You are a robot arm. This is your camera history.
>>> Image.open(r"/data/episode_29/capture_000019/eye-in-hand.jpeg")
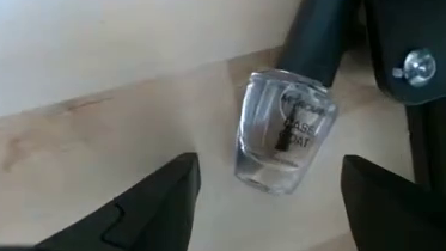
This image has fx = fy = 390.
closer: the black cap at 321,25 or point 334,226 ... black cap at 321,25
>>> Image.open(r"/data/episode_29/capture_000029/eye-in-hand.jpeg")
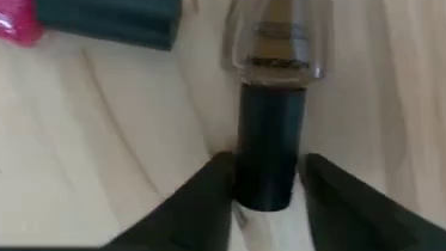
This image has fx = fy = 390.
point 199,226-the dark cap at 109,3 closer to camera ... point 199,226
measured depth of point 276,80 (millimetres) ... 88
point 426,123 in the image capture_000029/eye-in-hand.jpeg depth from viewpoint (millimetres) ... 108
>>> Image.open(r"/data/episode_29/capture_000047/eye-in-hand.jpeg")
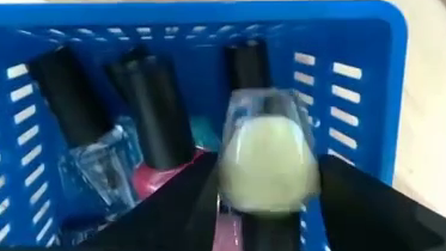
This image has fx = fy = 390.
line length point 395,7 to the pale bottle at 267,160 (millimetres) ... 47
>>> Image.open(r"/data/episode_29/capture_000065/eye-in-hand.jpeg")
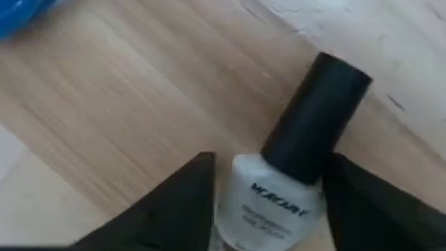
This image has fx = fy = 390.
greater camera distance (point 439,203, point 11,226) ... point 11,226
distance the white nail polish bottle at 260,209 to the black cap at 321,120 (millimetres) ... 25
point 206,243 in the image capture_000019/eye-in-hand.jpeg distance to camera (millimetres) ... 114
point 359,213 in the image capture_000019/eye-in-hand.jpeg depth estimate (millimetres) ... 93
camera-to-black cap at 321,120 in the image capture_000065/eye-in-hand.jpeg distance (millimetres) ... 86
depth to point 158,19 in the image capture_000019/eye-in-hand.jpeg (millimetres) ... 99
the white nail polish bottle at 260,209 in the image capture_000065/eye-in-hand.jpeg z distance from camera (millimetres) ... 91
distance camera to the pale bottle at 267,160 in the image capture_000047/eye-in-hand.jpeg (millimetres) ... 93
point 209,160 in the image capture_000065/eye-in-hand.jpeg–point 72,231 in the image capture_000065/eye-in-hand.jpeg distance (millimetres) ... 54
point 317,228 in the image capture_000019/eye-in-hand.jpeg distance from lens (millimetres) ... 125
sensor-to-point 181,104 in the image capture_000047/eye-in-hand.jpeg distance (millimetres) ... 118
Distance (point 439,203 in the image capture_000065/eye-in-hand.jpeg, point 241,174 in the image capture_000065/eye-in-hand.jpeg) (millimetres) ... 56
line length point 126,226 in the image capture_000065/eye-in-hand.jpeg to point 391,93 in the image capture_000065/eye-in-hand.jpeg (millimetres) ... 75
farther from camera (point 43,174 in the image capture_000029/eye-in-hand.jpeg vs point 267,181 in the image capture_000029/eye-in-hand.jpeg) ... point 43,174 in the image capture_000029/eye-in-hand.jpeg
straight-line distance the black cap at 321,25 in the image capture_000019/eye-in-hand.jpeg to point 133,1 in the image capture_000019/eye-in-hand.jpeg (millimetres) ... 50
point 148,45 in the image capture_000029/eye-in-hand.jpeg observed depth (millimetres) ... 93
